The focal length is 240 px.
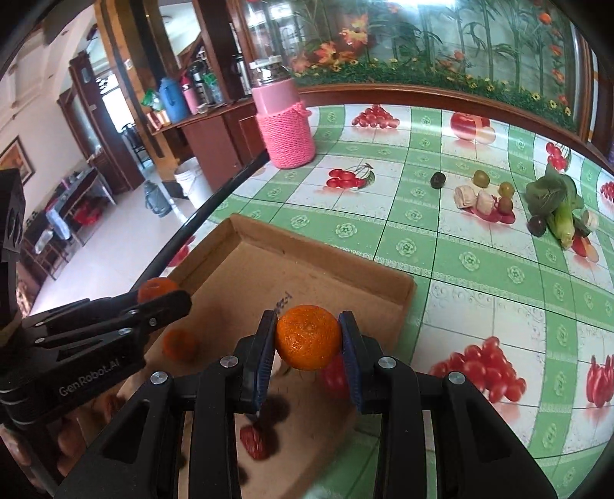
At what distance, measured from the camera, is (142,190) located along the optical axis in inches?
102.98

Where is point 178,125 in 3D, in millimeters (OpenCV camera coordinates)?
(-846, -872, 1233)

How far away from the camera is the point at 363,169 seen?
32.7 cm

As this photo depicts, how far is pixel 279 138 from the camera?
0.324 metres

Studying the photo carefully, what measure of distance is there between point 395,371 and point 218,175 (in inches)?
65.91

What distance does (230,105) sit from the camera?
44.50 inches

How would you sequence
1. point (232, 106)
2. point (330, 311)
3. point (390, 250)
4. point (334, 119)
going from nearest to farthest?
point (330, 311) < point (390, 250) < point (334, 119) < point (232, 106)

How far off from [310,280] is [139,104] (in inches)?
86.01

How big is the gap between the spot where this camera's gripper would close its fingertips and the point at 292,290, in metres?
0.083

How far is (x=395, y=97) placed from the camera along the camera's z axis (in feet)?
2.662

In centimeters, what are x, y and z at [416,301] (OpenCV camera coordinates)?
(9.4, 3.8, 18.1)

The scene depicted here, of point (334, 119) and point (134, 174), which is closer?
point (334, 119)

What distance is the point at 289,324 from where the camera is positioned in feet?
0.350

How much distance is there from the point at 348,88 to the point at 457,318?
1.085 meters

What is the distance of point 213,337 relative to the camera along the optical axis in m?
0.194

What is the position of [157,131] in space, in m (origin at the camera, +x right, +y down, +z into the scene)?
(-1.131, -0.953, 1.365)

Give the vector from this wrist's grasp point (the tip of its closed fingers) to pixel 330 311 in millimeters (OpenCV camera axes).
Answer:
(20, 9, 62)

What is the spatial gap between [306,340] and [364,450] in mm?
104

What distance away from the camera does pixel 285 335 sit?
0.344 ft

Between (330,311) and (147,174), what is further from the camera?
(147,174)

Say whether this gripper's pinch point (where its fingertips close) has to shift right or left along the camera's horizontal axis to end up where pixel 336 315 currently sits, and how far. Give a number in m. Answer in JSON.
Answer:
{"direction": "right", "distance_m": 0.025}

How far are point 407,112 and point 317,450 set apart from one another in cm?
49.2

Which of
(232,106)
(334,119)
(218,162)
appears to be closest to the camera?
(334,119)

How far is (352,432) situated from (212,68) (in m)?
1.641

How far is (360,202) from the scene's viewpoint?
0.277 metres

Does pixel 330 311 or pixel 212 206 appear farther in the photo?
pixel 212 206

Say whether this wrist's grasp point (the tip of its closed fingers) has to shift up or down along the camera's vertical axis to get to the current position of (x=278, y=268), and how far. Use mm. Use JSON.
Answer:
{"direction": "up", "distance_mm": 24}
